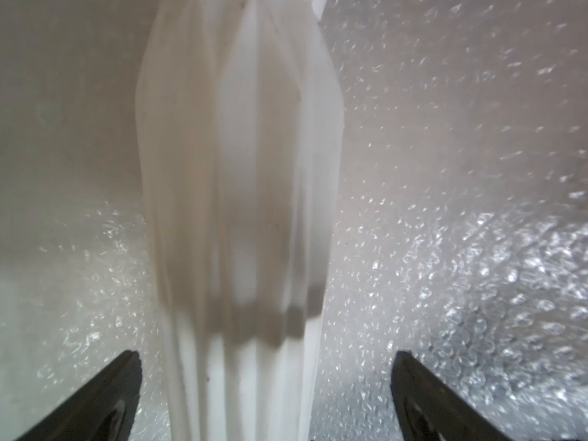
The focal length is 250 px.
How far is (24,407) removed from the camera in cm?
11.8

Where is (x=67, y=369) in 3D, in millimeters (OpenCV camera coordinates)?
(-125, 77, 125)

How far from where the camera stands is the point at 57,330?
118 mm

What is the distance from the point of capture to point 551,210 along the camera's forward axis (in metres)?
0.163

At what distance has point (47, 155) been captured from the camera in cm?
9.9

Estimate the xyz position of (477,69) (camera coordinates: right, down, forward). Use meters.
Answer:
(0.090, -0.070, 0.137)

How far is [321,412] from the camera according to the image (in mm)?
183

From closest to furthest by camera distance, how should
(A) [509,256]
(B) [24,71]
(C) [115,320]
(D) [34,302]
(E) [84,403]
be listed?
(E) [84,403] < (B) [24,71] < (D) [34,302] < (C) [115,320] < (A) [509,256]

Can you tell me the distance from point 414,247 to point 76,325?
194mm

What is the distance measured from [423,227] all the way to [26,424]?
9.57 inches

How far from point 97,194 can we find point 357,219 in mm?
136

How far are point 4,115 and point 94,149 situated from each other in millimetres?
31

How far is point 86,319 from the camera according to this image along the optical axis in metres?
0.125

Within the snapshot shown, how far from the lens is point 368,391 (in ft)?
0.600

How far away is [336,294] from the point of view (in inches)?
6.28

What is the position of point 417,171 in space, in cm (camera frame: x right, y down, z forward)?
(6.6, -2.5, 14.7)

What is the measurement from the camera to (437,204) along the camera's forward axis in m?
0.154

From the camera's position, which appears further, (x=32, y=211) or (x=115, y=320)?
(x=115, y=320)

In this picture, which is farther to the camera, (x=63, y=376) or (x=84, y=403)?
(x=63, y=376)

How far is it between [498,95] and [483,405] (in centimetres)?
19.9

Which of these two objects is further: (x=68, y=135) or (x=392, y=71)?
(x=392, y=71)

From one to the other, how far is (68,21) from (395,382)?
182 mm

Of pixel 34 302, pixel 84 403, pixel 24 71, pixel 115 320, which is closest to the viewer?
pixel 84 403
